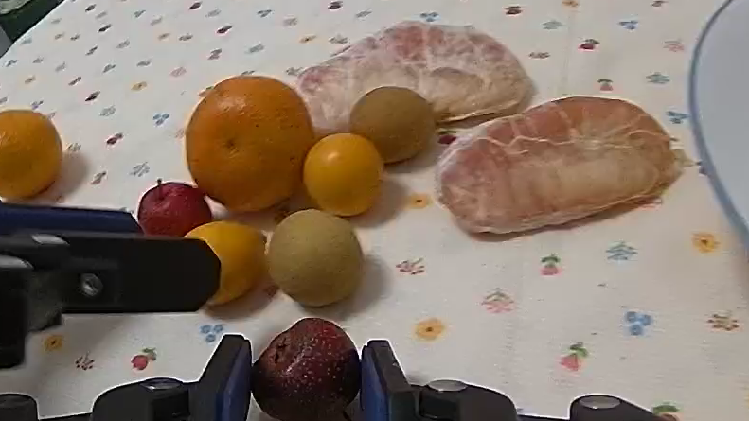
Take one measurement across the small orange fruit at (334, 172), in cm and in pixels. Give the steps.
Real span ~ 2.3 cm
Edges: (304, 166), (379, 181)
Span in the image = sqrt((379 - 304)**2 + (181 - 166)**2) = 76 px
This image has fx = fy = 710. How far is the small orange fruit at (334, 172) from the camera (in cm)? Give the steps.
Distance = focal length * real span / span in the image = 710 * 2.3 / 76 = 21.5 cm
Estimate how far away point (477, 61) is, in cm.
24.0
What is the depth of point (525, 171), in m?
0.194
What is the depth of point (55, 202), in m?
0.270
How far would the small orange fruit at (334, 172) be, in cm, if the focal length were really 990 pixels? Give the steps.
Distance = focal length * real span / span in the image = 990 * 2.3 / 76 = 30.0 cm
